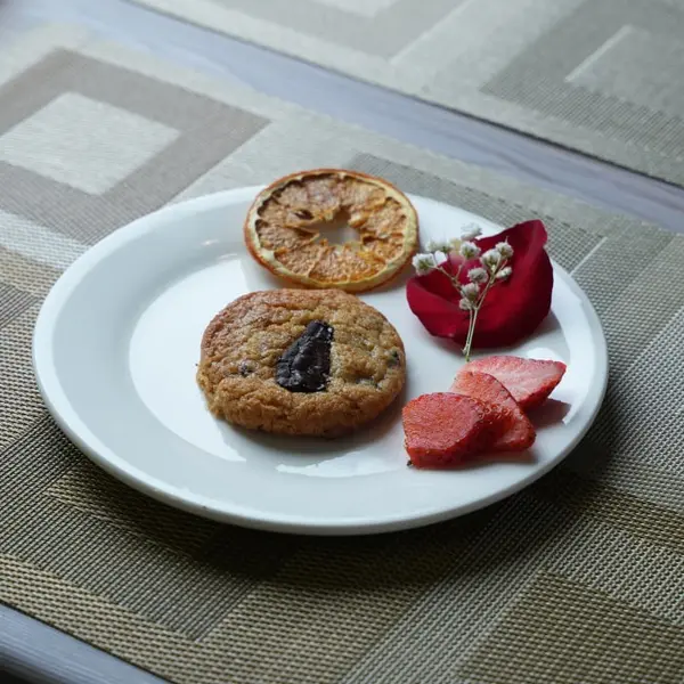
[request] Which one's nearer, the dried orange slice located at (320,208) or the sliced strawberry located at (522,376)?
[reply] the sliced strawberry
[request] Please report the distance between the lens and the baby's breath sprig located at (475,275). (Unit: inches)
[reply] 22.4 in
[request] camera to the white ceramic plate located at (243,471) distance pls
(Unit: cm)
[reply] 52.7 cm
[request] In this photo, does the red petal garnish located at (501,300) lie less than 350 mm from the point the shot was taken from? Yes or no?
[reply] no
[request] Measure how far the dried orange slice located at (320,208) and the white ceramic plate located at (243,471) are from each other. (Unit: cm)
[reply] 14.0 cm
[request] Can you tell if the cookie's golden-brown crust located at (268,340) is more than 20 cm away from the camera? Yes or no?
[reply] yes
